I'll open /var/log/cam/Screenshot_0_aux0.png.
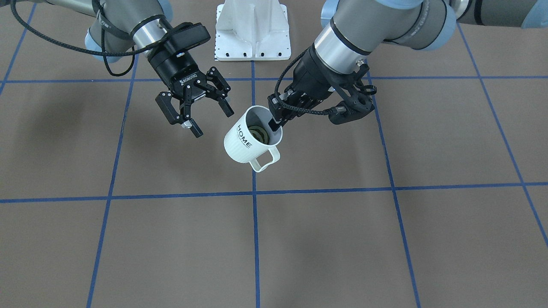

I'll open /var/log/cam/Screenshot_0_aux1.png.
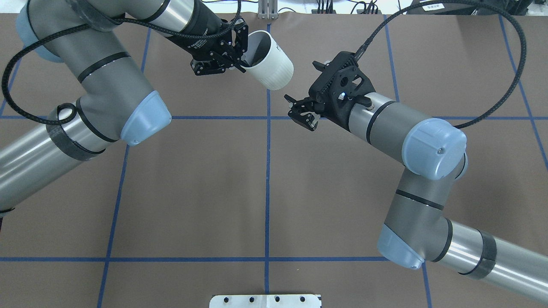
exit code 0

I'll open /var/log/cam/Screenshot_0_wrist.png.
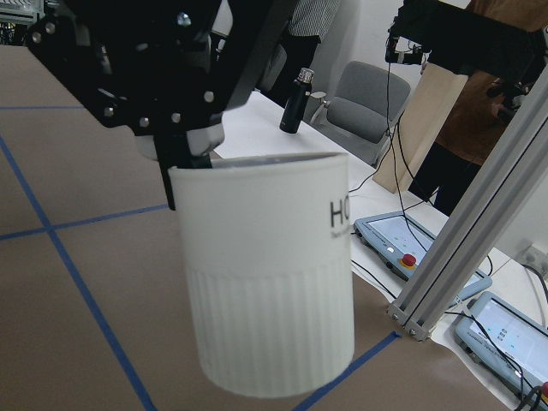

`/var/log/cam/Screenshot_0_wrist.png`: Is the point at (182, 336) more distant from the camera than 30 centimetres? Yes.
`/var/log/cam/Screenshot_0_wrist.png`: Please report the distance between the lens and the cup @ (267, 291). 16.4 centimetres.
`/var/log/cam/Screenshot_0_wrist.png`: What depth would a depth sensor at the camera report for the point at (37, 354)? 41.4 centimetres.
